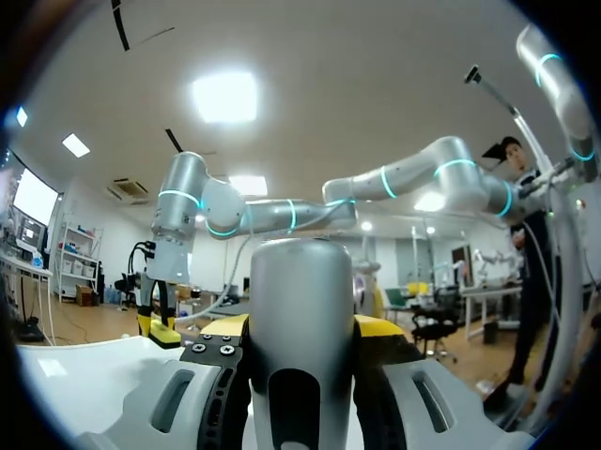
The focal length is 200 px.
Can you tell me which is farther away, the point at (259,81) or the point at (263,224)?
point at (259,81)
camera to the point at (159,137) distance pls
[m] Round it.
1.9
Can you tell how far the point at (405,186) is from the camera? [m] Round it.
0.5
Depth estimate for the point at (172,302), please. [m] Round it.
0.3
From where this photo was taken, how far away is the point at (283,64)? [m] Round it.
1.2
